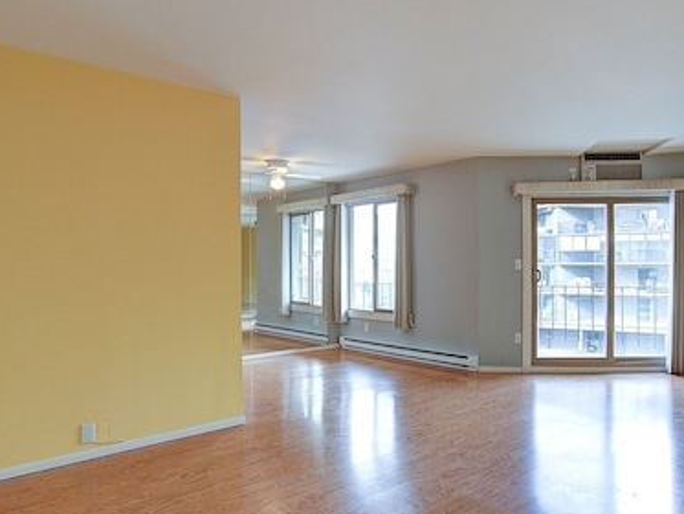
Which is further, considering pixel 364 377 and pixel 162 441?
pixel 364 377

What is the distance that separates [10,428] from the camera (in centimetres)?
311

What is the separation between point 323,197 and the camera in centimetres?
768

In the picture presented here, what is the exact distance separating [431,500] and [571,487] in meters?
0.76

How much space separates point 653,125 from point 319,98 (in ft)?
9.49

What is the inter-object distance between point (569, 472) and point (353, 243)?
16.4ft

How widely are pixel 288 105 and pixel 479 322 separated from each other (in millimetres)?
3092

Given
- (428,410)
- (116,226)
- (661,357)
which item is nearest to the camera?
(116,226)

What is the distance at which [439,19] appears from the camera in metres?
2.67

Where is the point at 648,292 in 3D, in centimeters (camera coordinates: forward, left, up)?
(557, -339, -39)

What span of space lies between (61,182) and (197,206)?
810mm

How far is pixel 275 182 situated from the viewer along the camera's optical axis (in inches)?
253

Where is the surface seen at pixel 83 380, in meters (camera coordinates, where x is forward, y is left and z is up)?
(3.34, 1.54, -0.76)

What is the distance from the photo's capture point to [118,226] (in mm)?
3510

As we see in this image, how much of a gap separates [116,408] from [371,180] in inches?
182

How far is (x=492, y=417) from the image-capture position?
13.0 feet

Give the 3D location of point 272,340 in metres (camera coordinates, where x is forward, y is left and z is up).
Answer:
(7.38, 0.93, -1.16)

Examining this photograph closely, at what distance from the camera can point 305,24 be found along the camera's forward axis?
2.80 m

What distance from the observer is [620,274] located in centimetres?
563

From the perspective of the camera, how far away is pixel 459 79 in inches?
138

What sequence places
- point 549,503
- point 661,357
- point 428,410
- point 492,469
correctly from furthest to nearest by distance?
point 661,357 > point 428,410 > point 492,469 > point 549,503

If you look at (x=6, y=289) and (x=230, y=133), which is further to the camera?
(x=230, y=133)

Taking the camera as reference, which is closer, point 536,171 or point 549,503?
point 549,503
